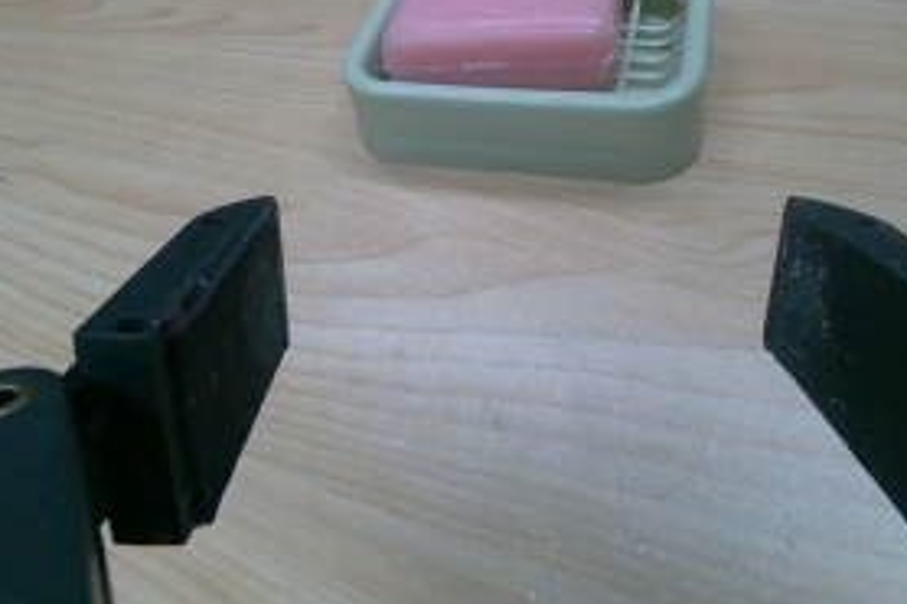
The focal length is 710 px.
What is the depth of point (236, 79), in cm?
30.6
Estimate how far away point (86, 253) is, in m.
0.26
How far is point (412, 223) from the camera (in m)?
0.24
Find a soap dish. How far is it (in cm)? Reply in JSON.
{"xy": [621, 132], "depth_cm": 21.8}
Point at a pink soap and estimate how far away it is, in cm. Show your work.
Position in the image: (507, 17)
Endpoints: (389, 19), (618, 19)
Apparent span = 618 − 389 = 229 px
Physical span ≈ 7.6 cm
Depth = focal length × physical span / apparent span = 710 × 7.6 / 229 = 23.6 cm
